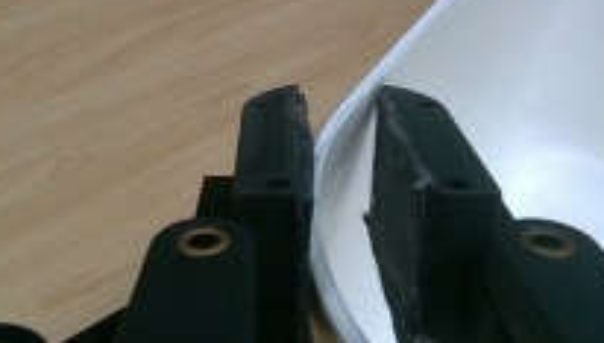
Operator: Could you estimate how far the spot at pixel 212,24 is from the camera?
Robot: 36.6 cm, roughly.
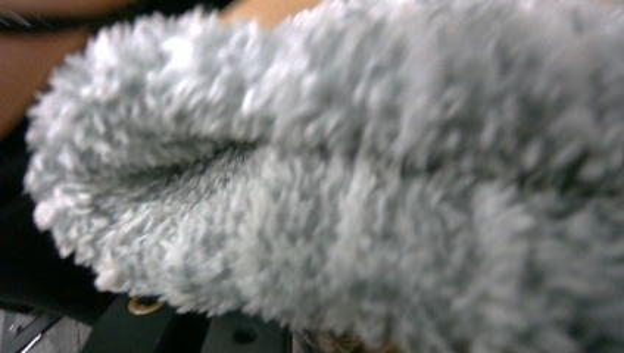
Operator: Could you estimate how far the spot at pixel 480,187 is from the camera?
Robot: 6.3 cm, roughly.
